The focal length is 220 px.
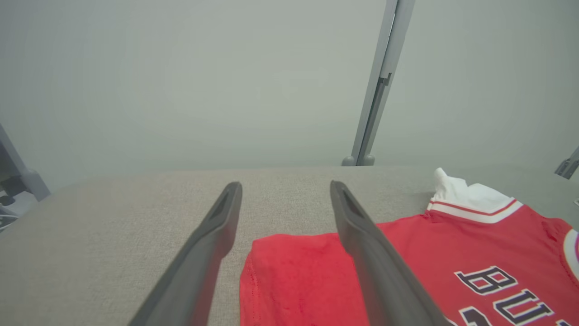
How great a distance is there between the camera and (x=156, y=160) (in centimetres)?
64.8

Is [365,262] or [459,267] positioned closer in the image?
[365,262]

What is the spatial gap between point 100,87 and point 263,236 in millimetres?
585

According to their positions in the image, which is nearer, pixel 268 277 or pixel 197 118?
pixel 268 277

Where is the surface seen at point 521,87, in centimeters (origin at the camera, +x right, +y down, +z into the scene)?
(77.5, -28.7, 70.0)

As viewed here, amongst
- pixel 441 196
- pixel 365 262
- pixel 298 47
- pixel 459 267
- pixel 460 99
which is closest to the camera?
pixel 365 262

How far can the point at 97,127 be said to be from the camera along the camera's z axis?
1.883 ft

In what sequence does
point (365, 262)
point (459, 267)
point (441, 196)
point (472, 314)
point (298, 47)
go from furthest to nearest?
point (298, 47) > point (441, 196) > point (459, 267) > point (472, 314) > point (365, 262)

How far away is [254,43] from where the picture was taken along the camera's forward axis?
0.540 meters

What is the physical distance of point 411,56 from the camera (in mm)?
616

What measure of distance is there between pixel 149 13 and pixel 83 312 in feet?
1.878

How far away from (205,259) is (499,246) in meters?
0.348

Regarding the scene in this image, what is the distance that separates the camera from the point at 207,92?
579 mm

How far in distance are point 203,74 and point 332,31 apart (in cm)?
34.7

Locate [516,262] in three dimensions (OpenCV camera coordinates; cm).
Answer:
(26.0, 10.4, 24.0)

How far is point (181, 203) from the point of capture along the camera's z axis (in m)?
0.317

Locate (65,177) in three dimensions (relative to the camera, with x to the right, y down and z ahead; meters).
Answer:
(-0.673, 0.013, 0.631)

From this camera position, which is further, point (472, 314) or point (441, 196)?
point (441, 196)

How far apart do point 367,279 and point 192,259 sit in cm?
5.4

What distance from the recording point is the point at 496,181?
0.430 metres

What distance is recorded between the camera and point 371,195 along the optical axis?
1.151ft

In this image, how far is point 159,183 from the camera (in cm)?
36.2

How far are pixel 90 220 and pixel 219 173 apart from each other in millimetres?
190
